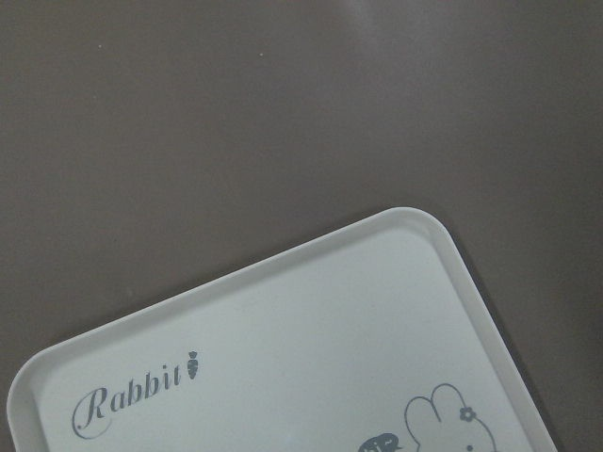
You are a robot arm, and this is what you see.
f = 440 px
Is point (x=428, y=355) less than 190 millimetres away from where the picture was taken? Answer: No
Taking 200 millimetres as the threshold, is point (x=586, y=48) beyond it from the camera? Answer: Yes
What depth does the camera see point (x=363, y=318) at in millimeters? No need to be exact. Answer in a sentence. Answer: The image puts point (x=363, y=318) at a depth of 299 millimetres.
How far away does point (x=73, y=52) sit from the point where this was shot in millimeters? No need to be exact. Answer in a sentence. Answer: The range from the camera to point (x=73, y=52) is 334 millimetres.
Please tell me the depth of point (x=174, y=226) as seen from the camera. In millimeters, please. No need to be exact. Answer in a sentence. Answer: The image puts point (x=174, y=226) at a depth of 309 millimetres.
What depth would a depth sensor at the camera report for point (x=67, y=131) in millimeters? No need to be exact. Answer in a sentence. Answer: In this image, the depth of point (x=67, y=131) is roughly 320 millimetres.
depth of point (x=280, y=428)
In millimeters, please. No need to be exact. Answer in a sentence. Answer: From the viewpoint of this photo, point (x=280, y=428) is 281 millimetres away.
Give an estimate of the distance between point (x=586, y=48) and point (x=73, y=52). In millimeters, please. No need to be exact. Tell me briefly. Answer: Straight-line distance, point (x=586, y=48) to point (x=73, y=52): 408 millimetres.
